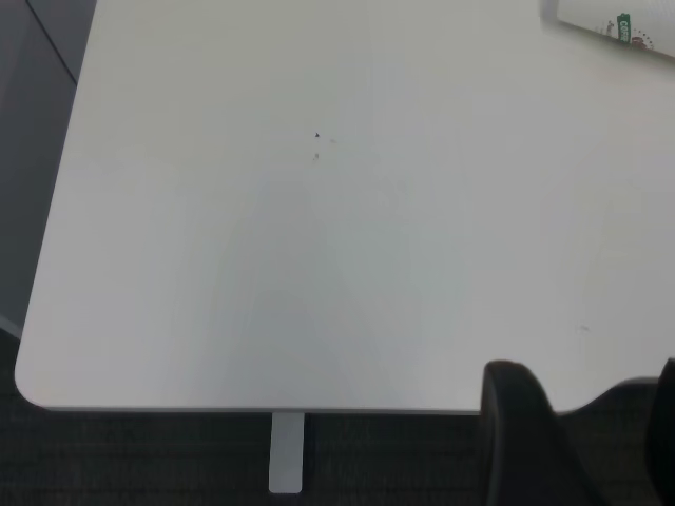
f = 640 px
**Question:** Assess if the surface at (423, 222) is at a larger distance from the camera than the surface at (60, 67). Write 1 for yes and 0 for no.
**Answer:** 0

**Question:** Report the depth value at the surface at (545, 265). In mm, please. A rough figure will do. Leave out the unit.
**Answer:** 501

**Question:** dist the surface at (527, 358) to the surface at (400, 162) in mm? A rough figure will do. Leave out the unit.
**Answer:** 190

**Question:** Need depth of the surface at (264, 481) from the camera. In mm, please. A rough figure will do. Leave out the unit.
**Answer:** 1250

